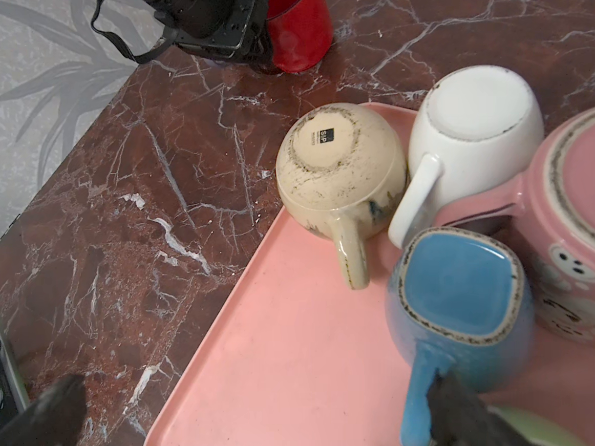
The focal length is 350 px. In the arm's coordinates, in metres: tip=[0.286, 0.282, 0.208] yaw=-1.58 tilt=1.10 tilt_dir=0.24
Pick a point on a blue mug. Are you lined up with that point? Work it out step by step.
Blue mug: pixel (458, 300)
Going straight down, the gripper lands at: (373, 414)
Gap right in the picture ≈ 0.064 m
Gap up in the picture ≈ 0.038 m
Picture right, in the arm's axes = (cos(yaw), sin(yaw)) = (cos(-1.58), sin(-1.58)) = (-0.009, -1.000)
Picture up, in the arm's axes = (-sin(yaw), cos(yaw)) = (1.000, -0.009)
Move = gap right * picture right + gap up * picture up = 0.064 * (-0.009, -1.000) + 0.038 * (1.000, -0.009) = (0.037, -0.064) m
Target = tip + move = (0.286, 0.282) + (0.037, -0.064) = (0.323, 0.218) m
Length of the move = sqrt(0.037^2 + (-0.064)^2) = 0.074 m
Lined up (within 0.02 m)? 0.074 >= 0.02, so no
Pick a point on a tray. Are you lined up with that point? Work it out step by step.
Tray: pixel (281, 415)
Going straight down, the gripper lands at: (373, 414)
Gap right in the picture ≈ -0.069 m
Gap up in the picture ≈ 0.000 m
Picture right, in the arm's axes = (cos(yaw), sin(yaw)) = (cos(-1.58), sin(-1.58)) = (-0.009, -1.000)
Picture up, in the arm's axes = (-sin(yaw), cos(yaw)) = (1.000, -0.009)
Move = gap right * picture right + gap up * picture up = -0.069 * (-0.009, -1.000) + 0.000 * (1.000, -0.009) = (0.001, 0.069) m
Target = tip + move = (0.286, 0.282) + (0.001, 0.069) = (0.287, 0.351) m
Length of the move = sqrt(0.001^2 + 0.069^2) = 0.069 m
Lined up (within 0.02 m)? 0.069 >= 0.02, so no
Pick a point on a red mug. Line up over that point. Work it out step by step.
Red mug: pixel (298, 16)
Going straight down, the gripper lands at: (373, 414)
Gap right in the picture ≈ 0.002 m
Gap up in the picture ≈ 0.331 m
Picture right, in the arm's axes = (cos(yaw), sin(yaw)) = (cos(-1.58), sin(-1.58)) = (-0.009, -1.000)
Picture up, in the arm's axes = (-sin(yaw), cos(yaw)) = (1.000, -0.009)
Move = gap right * picture right + gap up * picture up = 0.002 * (-0.009, -1.000) + 0.331 * (1.000, -0.009) = (0.331, -0.005) m
Target = tip + move = (0.286, 0.282) + (0.331, -0.005) = (0.617, 0.277) m
Length of the move = sqrt(0.331^2 + (-0.005)^2) = 0.331 m
Lined up already (within 0.02 m)? 0.331 >= 0.02, so no
